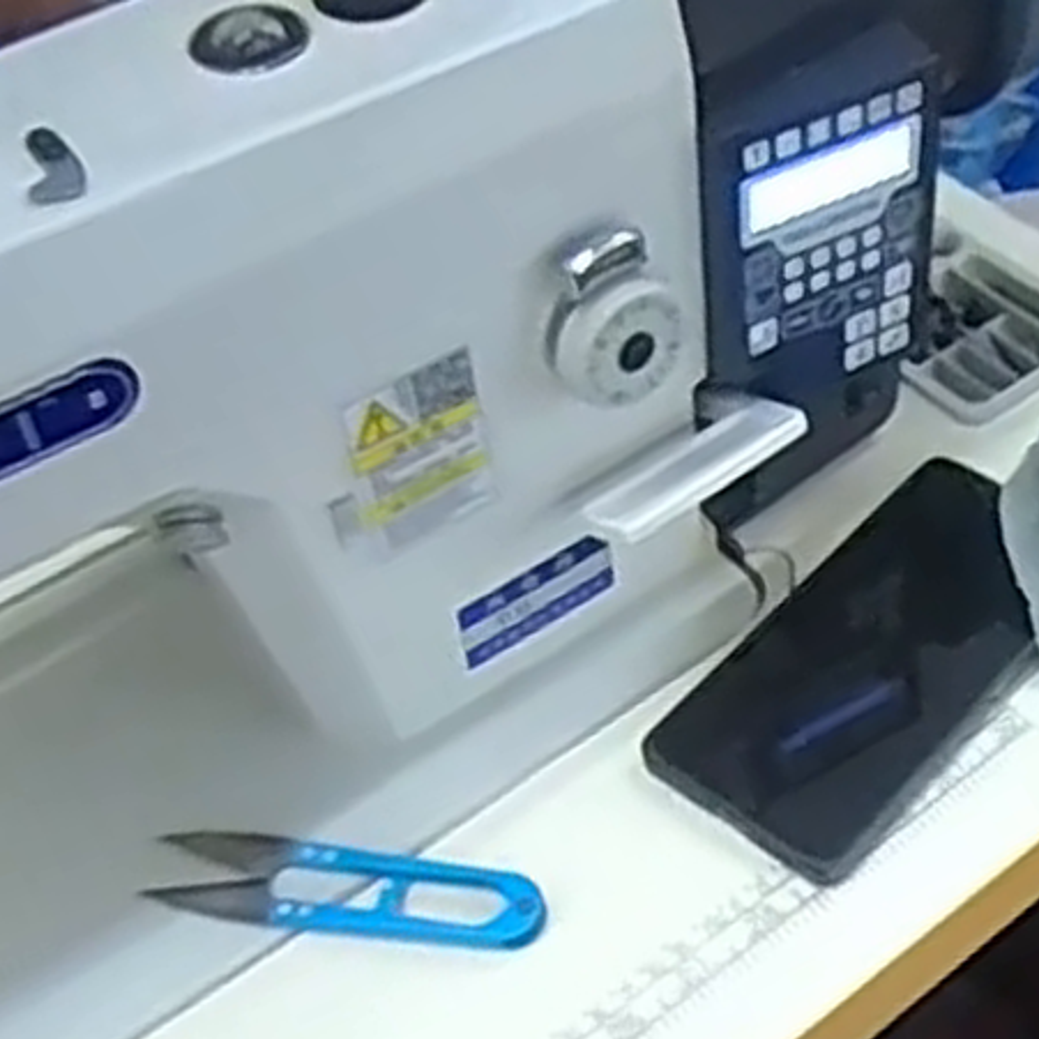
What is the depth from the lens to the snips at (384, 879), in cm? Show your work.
Edge pixels: (161, 840), (546, 899)
Real span across the line of sight ≈ 11.4 cm
Apparent span = √((546 − 161)² + (899 − 840)²) = 389 px
Focal length ≈ 1670 px
Distance from the camera = focal length × real span ÷ apparent span = 1670 × 11.4 ÷ 389 = 48.9 cm
